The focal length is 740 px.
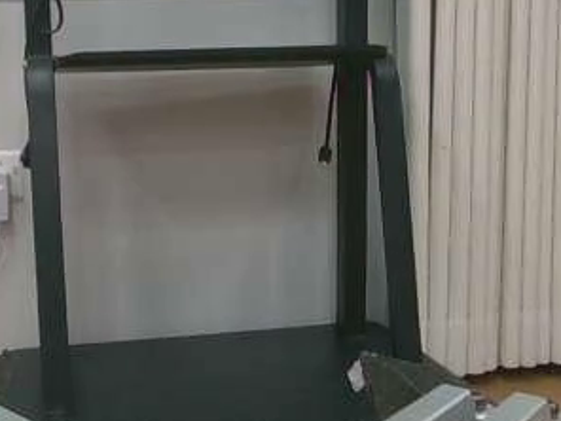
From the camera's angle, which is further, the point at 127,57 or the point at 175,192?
the point at 175,192

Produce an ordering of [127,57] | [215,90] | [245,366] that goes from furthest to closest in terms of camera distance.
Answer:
[215,90]
[245,366]
[127,57]

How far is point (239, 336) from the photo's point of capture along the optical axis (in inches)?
53.72

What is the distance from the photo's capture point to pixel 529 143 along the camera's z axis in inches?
53.66

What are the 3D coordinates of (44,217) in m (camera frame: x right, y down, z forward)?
(-0.333, 0.009, 1.016)

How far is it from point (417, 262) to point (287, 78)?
15.70 inches

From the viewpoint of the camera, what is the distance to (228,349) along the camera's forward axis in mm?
1307

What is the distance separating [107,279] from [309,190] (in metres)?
0.41

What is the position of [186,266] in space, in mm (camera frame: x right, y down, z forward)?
(-177, 104, 1385)

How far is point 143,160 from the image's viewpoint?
4.370 ft

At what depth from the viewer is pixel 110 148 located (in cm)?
131.3

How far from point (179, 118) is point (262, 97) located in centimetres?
15.9

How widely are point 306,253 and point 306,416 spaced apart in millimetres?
434

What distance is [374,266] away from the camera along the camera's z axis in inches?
56.72

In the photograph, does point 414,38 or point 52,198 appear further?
point 414,38

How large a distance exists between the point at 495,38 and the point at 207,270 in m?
0.64

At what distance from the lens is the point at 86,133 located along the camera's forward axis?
4.252 feet

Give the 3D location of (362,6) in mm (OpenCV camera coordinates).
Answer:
(134, -343, 1281)

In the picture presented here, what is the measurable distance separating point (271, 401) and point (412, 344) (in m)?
0.23

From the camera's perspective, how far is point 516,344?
1.41 meters

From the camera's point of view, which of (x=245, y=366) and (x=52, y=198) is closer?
(x=52, y=198)

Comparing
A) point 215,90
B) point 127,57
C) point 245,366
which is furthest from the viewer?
point 215,90

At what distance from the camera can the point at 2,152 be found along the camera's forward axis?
1262 mm
